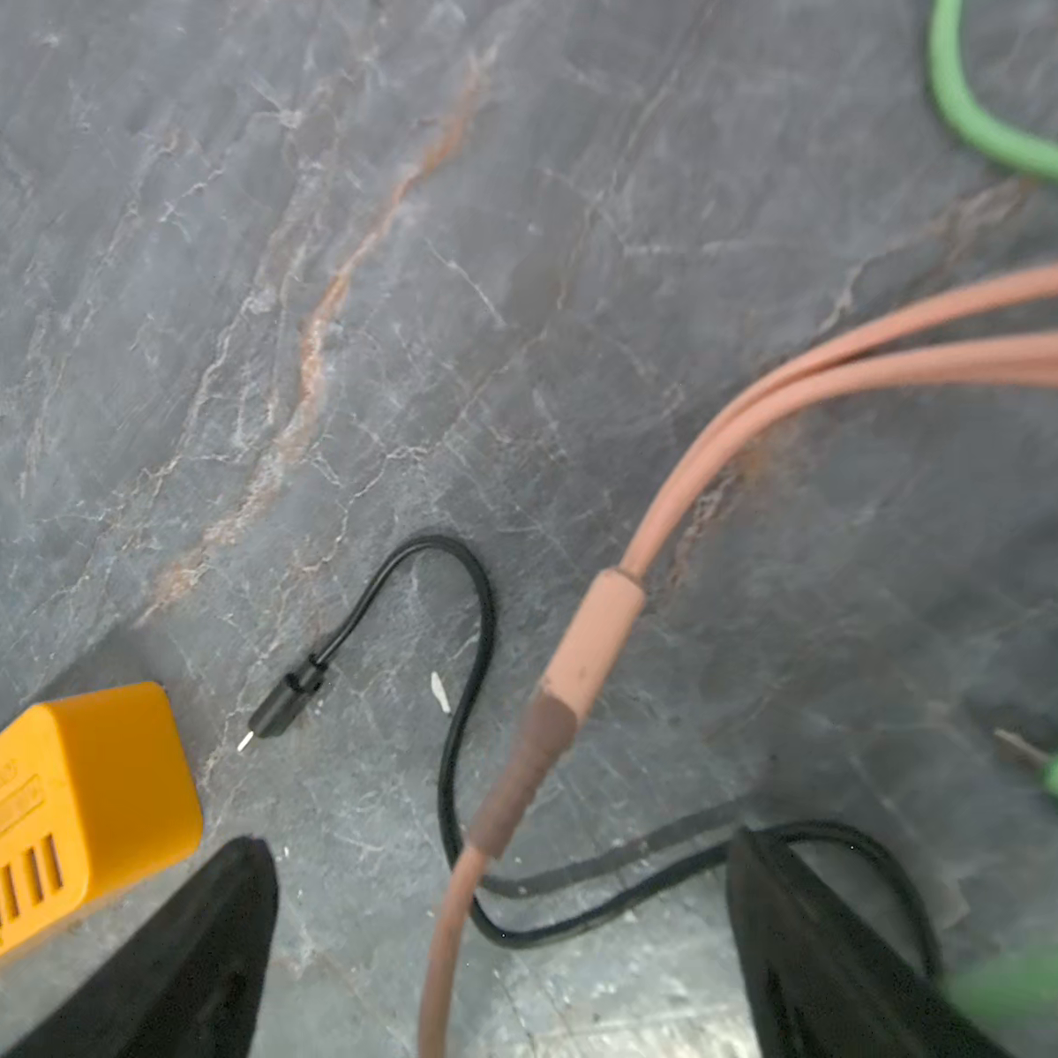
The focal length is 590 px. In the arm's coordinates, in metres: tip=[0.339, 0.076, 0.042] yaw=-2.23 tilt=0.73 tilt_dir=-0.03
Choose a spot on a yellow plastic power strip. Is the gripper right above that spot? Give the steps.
Yellow plastic power strip: at (69, 809)
Spot straight below the gripper: (561, 802)
Offset right in the image ≈ -0.117 m
Offset up in the image ≈ -0.009 m
Image right, in the arm's axes = (cos(yaw), sin(yaw)) = (cos(-2.23), sin(-2.23)) = (-0.612, -0.790)
Image up, in the arm's axes = (-sin(yaw), cos(yaw)) = (0.790, -0.612)
Move = offset right · image right + offset up · image up = -0.117 · (-0.612, -0.790) + (-0.009) · (0.790, -0.612) = (0.064, 0.098) m
New position = tip + move = (0.339, 0.076) + (0.064, 0.098) = (0.403, 0.174) m
Distance to move = √(0.064² + 0.098²) = 0.117 m
Lined up (within 0.02 m)? 0.117 ≥ 0.02, so no
